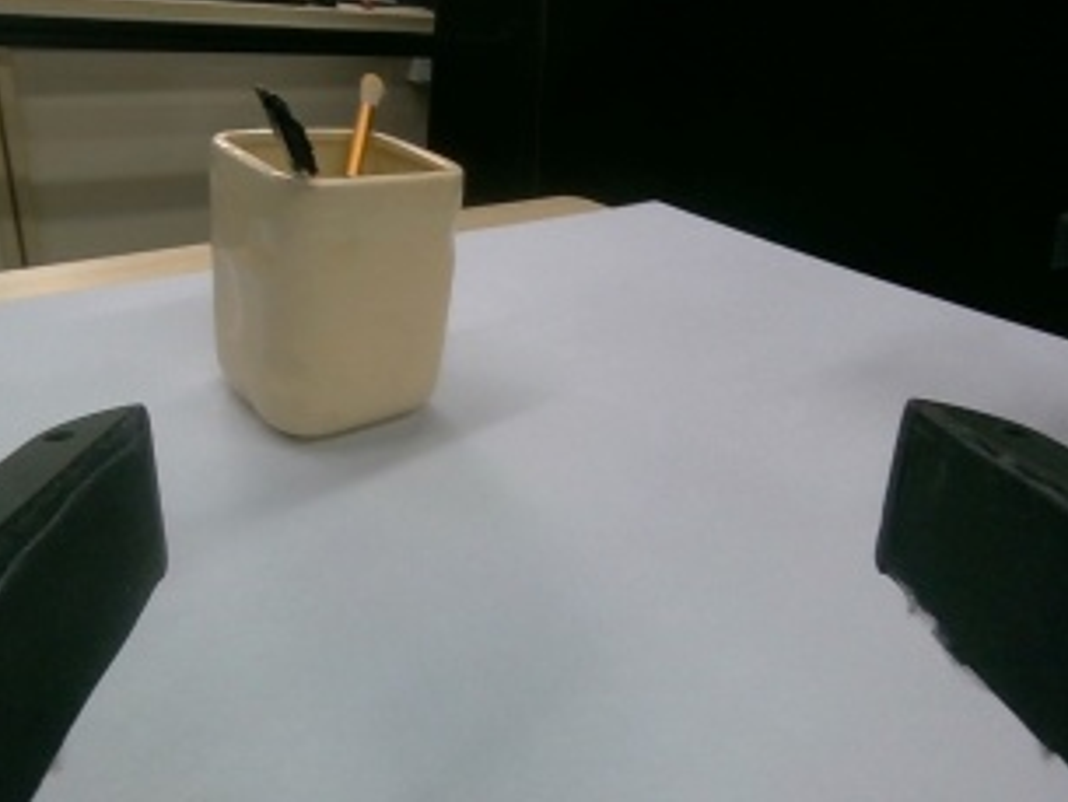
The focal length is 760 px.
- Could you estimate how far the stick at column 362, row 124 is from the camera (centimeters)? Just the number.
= 33.6
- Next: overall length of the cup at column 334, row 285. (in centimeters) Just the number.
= 13.5
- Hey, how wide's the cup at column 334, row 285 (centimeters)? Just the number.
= 9.7
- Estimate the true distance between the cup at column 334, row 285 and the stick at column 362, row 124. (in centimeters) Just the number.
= 9.8
